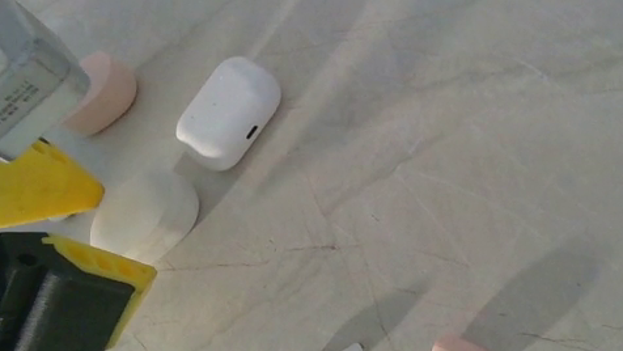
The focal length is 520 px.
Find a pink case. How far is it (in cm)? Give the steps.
Position in the image: (100, 92)
Edges: (93, 134), (114, 56)
Apparent size = sqrt((114 - 93)**2 + (134 - 56)**2) = 81 px
Actual size ~ 5.1 cm
Depth = focal length * actual size / apparent size = 520 * 5.1 / 81 = 32.7 cm
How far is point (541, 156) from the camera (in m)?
0.202
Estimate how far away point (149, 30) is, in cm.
34.9
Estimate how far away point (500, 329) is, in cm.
18.8
